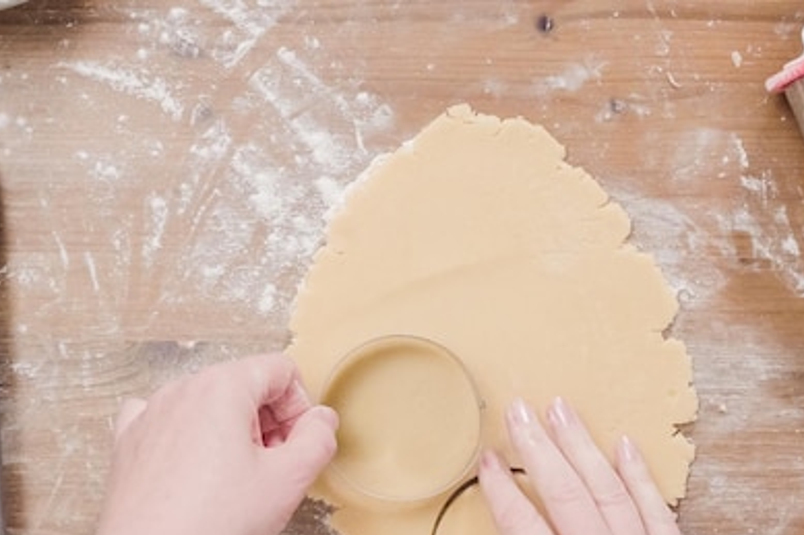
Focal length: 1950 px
Distance of the rolled cookie dough at (501, 317) from the lens?
roughly 0.975 m

I'm checking: the round cookie cutter at (402, 422) further than 0.7 m from the camera? Answer yes or no.
yes

Determine whether the surface at (798, 135) is positioned at a distance of less than 0.54 m from the camera. Answer yes or no.
no

Estimate how far the round cookie cutter at (402, 422) lies from the rolled cookie dough at (501, 317) in the physical scene.
roughly 0.073 m

how far away is the surface at (397, 209) from the camera in this shot
roughly 0.979 m

How far off is the surface at (34, 1) from the surface at (798, 135)?
roughly 0.394 m

